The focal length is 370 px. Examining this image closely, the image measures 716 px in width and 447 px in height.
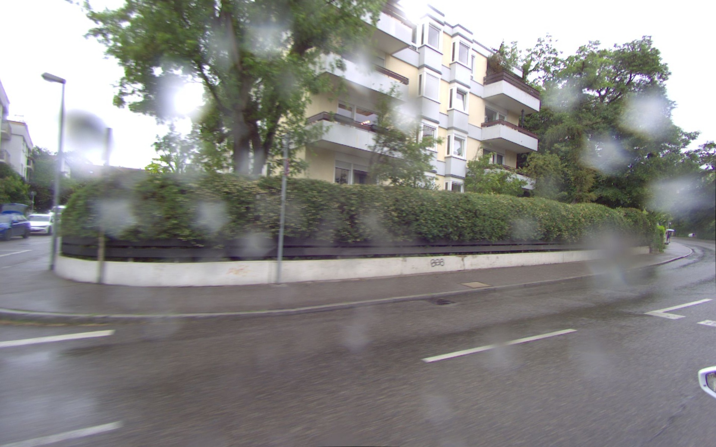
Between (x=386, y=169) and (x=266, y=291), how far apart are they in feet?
15.1

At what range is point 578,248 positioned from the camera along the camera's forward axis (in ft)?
55.9

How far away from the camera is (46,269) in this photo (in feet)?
31.0

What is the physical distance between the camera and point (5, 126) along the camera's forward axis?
125ft

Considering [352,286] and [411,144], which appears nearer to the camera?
[352,286]

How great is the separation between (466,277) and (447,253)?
1.40m

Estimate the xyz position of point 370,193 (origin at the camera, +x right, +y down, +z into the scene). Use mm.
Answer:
(265, -817, 9478)

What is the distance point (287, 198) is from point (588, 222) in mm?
14292

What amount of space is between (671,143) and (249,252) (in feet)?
91.4

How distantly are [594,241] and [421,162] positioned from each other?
456 inches

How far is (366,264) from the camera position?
9.50m

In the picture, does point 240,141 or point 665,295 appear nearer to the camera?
point 665,295

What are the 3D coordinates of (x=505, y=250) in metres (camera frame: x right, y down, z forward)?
(5.27, 0.85, 13.34)

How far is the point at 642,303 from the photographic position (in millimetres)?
7776

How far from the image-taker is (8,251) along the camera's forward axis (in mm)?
13557

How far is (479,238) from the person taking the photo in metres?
12.0

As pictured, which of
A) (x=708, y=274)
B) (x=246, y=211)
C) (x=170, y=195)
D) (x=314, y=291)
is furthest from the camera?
(x=708, y=274)

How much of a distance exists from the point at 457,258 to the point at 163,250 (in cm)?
814

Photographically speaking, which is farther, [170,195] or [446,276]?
[446,276]

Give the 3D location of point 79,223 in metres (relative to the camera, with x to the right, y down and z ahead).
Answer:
(-6.03, -0.06, 7.87)

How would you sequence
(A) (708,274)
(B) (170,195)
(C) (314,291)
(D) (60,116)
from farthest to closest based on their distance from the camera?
(A) (708,274) > (D) (60,116) > (C) (314,291) > (B) (170,195)

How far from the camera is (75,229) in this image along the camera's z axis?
314 inches

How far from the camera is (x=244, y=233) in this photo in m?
7.88
